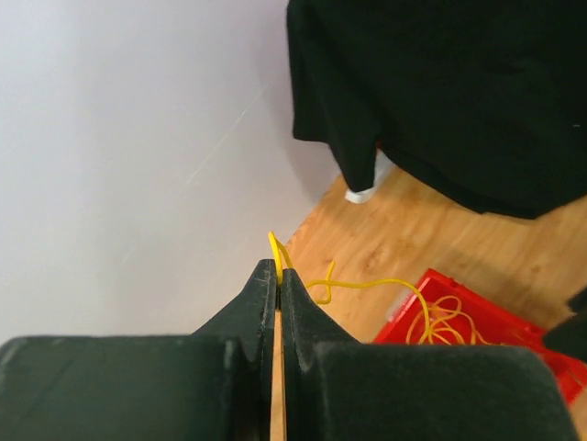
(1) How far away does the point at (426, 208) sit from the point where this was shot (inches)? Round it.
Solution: 23
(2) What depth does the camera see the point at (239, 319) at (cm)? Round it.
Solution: 9
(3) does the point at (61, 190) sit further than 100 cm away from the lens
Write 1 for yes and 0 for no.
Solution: 0
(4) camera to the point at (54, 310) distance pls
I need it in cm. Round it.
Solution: 45
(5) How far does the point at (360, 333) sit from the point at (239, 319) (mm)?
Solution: 492
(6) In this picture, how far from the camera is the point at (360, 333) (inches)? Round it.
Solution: 22
